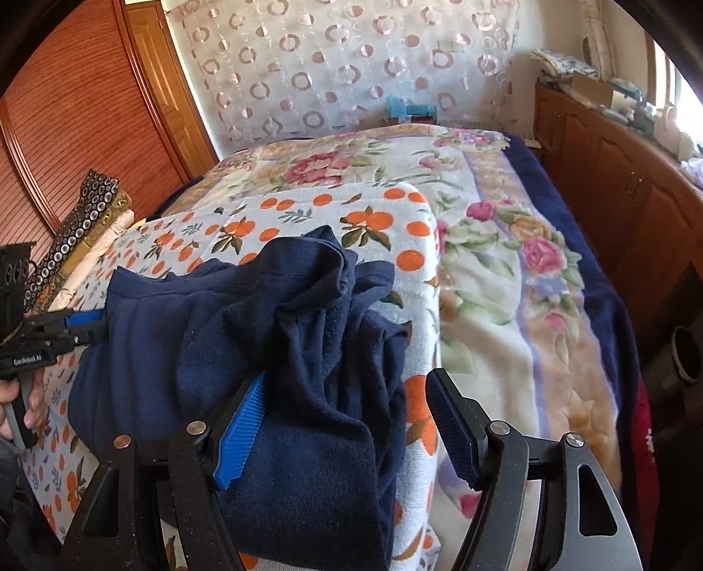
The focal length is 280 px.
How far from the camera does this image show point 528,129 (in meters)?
1.38

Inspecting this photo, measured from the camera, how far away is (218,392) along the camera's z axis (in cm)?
10.1

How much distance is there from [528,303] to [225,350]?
1.432 ft

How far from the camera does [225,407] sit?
0.08 meters

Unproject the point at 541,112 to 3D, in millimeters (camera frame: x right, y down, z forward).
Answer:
(1177, -1103, 1183)

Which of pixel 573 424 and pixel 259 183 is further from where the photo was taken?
pixel 259 183

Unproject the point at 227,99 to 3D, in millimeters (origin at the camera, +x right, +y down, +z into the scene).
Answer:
(-907, -1395, 1579)

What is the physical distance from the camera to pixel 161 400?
0.344ft

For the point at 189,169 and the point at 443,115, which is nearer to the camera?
the point at 189,169

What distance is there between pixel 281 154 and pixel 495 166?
0.84 m

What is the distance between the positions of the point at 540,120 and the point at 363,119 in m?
1.18

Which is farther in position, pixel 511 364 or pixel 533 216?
pixel 533 216

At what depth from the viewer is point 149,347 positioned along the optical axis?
0.12 m

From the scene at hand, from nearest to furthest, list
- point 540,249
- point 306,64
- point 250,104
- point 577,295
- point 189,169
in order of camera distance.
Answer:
point 577,295
point 540,249
point 189,169
point 306,64
point 250,104

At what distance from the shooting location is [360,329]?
0.12 m

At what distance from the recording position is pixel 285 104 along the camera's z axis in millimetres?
1610

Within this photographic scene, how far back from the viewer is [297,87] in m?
1.51

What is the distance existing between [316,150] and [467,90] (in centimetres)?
114.5

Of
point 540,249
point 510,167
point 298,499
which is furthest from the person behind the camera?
point 510,167

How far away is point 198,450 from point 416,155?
0.94m

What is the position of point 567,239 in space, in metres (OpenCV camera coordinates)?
(0.469, -0.107, 0.468)

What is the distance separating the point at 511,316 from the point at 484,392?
0.13m

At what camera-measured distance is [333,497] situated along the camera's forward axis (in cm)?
7.3
